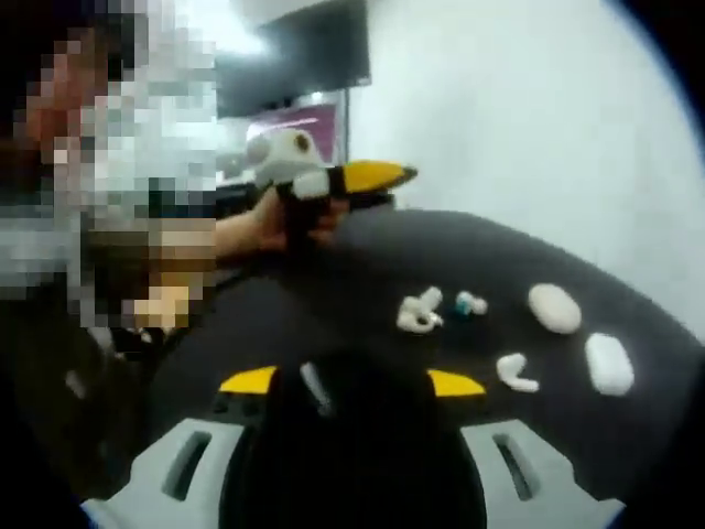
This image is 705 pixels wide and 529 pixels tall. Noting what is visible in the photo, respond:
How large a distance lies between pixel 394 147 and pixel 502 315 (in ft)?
4.04

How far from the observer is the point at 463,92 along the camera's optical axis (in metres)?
0.58

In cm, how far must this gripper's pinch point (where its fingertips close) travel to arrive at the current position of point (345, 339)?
3.1

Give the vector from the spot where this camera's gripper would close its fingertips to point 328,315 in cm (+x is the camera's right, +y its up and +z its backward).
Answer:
(-3.0, 1.6, -5.2)

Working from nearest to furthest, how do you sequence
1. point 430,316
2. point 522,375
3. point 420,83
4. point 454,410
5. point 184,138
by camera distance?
point 454,410
point 522,375
point 430,316
point 420,83
point 184,138

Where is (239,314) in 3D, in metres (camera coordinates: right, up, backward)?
(-0.093, -0.040, -0.173)

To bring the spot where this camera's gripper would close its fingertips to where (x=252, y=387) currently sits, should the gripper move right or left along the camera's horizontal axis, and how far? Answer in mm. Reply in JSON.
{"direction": "left", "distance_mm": 48}

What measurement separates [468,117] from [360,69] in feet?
1.31

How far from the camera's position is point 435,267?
0.893 feet

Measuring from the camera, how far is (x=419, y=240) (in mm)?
382

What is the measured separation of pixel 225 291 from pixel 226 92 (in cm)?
91.1

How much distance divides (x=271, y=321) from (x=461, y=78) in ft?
3.03

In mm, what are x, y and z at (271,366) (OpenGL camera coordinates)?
(-49, -60, -125)

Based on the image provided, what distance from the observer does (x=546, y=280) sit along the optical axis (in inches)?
9.21

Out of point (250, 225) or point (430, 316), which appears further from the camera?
point (250, 225)

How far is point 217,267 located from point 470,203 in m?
0.77

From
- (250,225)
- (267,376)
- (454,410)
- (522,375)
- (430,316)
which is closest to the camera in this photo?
(454,410)

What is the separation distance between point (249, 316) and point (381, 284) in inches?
5.00

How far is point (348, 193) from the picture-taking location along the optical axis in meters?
0.19

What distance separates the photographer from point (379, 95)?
118.0cm

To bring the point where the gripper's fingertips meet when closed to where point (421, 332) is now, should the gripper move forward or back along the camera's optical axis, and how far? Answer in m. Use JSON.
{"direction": "forward", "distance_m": 0.028}

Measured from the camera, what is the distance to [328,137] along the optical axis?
638 mm

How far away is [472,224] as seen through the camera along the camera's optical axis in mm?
543

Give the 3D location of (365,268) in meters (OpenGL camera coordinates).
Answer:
(0.014, -0.003, -0.267)

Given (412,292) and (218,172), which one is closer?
(412,292)

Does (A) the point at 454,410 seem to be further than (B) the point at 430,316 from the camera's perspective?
No

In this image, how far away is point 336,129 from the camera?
626mm
